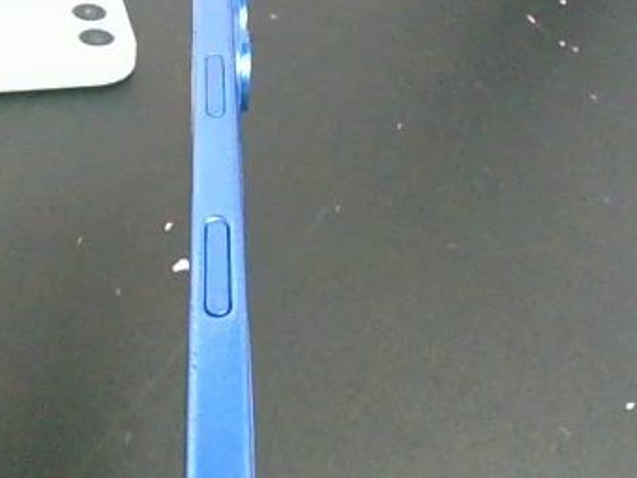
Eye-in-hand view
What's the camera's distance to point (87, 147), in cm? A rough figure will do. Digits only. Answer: 28
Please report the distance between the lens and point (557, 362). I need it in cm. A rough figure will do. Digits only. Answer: 26
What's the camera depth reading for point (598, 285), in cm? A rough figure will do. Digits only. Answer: 29
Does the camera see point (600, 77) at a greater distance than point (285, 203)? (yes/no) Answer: yes
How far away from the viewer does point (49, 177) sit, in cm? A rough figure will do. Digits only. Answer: 26
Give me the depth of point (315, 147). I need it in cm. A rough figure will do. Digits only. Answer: 30
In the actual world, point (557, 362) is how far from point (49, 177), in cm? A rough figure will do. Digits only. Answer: 19
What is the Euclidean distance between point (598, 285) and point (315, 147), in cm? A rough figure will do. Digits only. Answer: 12
